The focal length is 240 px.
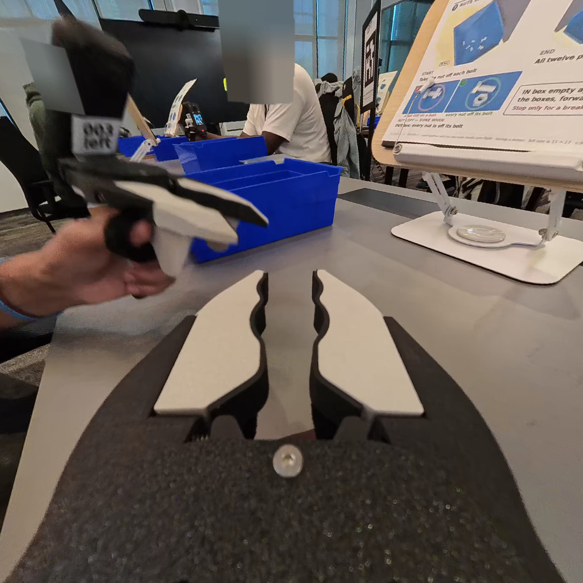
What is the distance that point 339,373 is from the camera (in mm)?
72

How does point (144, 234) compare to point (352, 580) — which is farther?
point (144, 234)

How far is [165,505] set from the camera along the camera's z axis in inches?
1.70

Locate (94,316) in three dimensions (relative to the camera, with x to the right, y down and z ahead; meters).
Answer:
(-0.239, 0.030, 0.297)

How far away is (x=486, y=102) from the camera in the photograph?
0.271 m

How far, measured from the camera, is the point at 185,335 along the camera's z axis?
84mm

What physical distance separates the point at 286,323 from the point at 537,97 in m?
0.334

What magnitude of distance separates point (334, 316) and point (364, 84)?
1398 mm

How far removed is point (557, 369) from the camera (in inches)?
7.75

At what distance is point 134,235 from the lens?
0.569 feet

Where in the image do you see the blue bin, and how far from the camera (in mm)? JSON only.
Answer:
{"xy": [284, 202], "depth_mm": 399}

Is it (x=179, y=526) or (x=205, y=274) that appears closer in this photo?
(x=179, y=526)

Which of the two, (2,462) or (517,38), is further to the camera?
(517,38)

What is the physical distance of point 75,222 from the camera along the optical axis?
7.64 inches

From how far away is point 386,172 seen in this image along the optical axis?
2912 millimetres

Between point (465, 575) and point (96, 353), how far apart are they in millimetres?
309

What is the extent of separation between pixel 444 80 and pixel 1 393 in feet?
1.932

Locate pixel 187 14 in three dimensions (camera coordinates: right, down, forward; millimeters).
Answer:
(-1170, -3114, 2752)
